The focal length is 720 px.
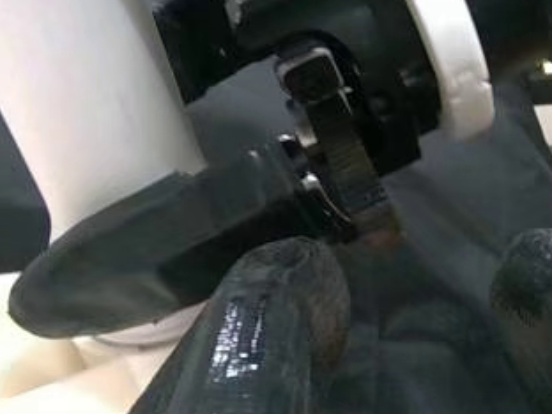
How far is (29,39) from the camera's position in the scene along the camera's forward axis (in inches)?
5.78

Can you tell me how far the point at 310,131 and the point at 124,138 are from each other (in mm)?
40

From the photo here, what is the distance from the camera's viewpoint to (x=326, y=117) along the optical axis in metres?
0.143

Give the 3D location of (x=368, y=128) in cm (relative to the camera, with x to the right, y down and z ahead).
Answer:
(2.0, -1.7, 15.2)

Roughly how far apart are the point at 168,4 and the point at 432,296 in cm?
11.8

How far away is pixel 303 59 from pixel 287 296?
0.076 m

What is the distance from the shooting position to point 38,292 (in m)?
0.151

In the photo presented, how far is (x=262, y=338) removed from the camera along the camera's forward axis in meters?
0.068

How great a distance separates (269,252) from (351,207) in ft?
0.161

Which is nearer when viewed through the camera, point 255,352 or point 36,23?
point 255,352

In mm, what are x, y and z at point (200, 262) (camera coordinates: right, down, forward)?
(-14, 11, 139)

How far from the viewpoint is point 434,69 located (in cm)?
14.4

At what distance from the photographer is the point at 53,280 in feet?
0.487

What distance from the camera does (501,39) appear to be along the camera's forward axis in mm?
156

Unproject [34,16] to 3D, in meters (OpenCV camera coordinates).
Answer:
(-0.046, -0.037, 0.145)

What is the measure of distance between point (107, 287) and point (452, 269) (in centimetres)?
12.4

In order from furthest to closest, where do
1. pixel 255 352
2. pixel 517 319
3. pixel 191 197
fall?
pixel 191 197, pixel 517 319, pixel 255 352

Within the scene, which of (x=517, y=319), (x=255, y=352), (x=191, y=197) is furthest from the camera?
(x=191, y=197)

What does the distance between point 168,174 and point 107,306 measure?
2.9 cm

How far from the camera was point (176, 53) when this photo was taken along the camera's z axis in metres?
0.165

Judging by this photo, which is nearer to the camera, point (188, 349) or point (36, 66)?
point (188, 349)

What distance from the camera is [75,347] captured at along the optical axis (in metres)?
0.176
